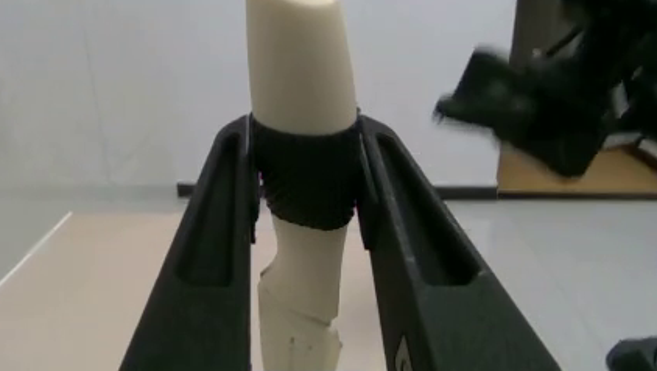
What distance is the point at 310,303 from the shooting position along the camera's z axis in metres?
0.139

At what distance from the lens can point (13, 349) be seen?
59.6cm

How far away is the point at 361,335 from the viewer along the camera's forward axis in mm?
621

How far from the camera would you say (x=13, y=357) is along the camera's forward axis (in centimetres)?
58.4

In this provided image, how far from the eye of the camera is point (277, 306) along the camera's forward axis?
14.2cm

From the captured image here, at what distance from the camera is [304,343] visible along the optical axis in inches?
5.84

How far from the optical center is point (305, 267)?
129 mm

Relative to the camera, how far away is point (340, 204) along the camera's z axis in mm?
115
